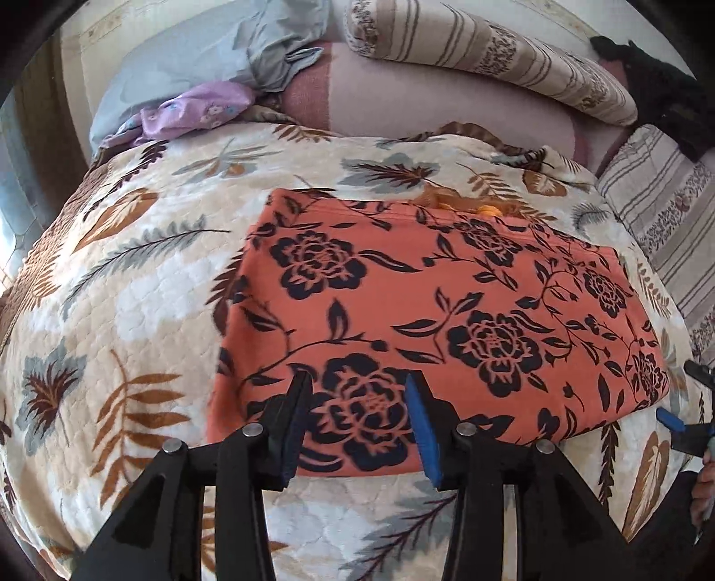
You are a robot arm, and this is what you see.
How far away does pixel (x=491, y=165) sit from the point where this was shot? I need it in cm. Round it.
42 centimetres
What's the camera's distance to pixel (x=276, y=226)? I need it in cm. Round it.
24 centimetres
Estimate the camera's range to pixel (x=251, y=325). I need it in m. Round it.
0.17 metres
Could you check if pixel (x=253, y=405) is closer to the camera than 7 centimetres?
no
